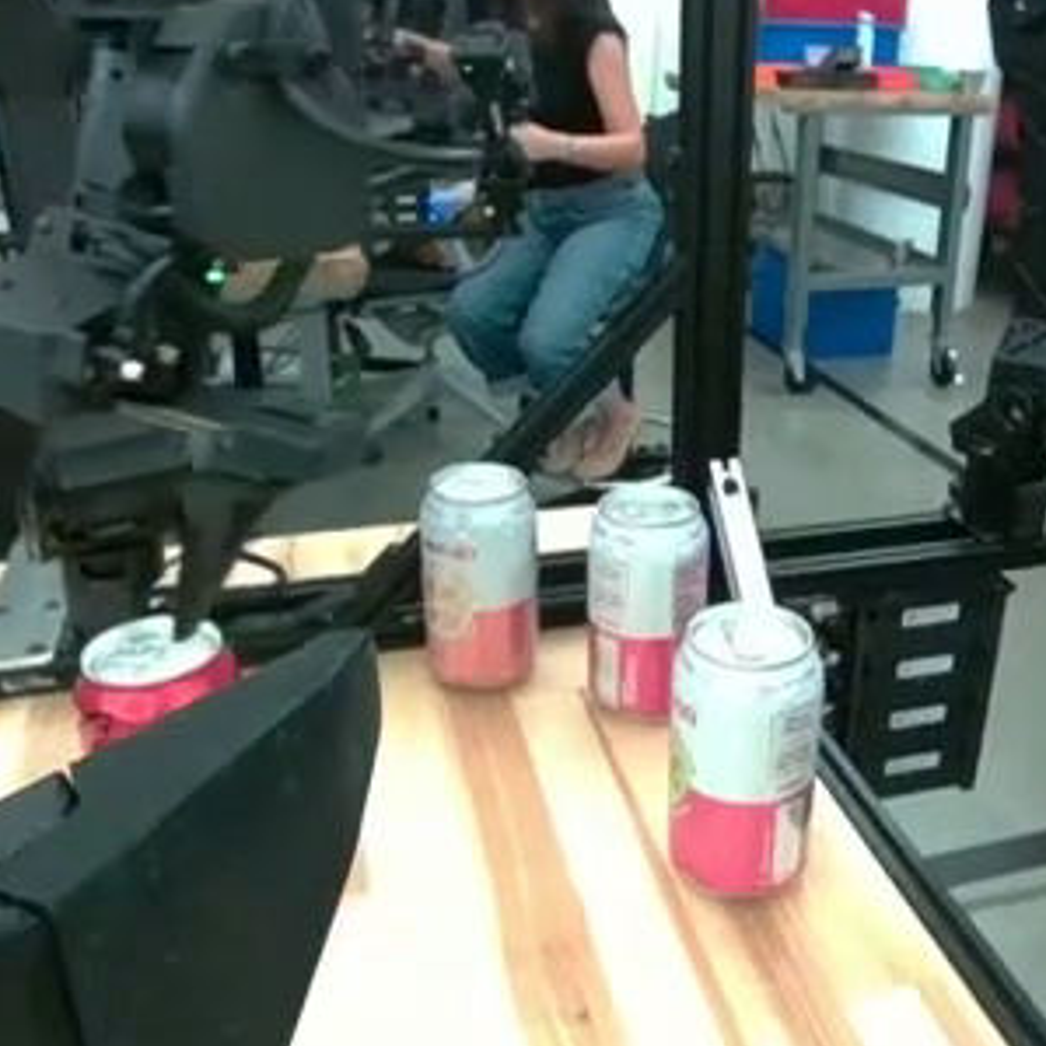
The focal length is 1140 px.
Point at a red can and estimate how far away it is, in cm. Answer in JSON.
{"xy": [155, 669], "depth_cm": 45.7}
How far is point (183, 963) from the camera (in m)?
0.072
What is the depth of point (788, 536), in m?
0.821
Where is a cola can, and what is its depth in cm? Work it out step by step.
Pixel: (481, 519)
Edge pixels: (479, 463), (479, 687)
Span in pixels = 687 − 463 = 224 px
True span ≈ 13.2 cm
Depth = focal length × true span ÷ span in pixels = 1140 × 13.2 ÷ 224 = 67.2 cm
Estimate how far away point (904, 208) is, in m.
3.663
